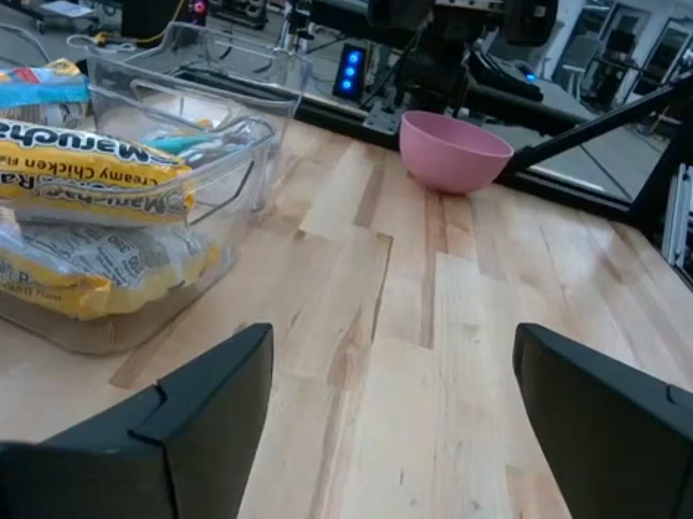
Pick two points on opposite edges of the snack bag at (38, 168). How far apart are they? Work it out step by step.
Physical span ≈ 4.6 cm
Edge pixels: (31, 219), (45, 126)
Span in the image = √((45 - 31)² + (219 - 126)²) = 94 px
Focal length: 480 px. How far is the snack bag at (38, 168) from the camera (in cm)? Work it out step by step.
Distance from the camera = focal length · physical span / span in the image = 480 · 4.6 / 94 = 23.5 cm
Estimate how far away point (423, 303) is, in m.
0.382
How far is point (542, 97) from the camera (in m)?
1.107
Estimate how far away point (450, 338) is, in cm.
35.3
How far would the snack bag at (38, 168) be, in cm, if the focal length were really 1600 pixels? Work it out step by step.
Distance from the camera = focal length · physical span / span in the image = 1600 · 4.6 / 94 = 78.3 cm
